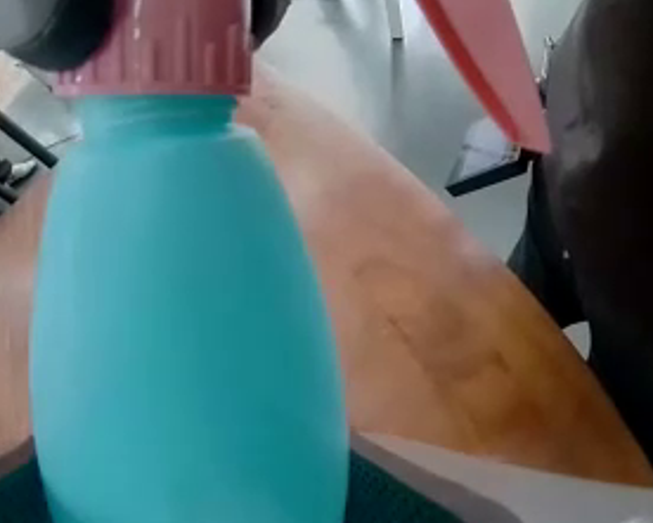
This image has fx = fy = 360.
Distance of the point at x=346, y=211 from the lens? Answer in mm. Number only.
311
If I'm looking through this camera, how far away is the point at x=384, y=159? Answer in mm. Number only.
329
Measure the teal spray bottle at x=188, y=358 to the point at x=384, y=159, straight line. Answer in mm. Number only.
308
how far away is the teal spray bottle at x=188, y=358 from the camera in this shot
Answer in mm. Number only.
48
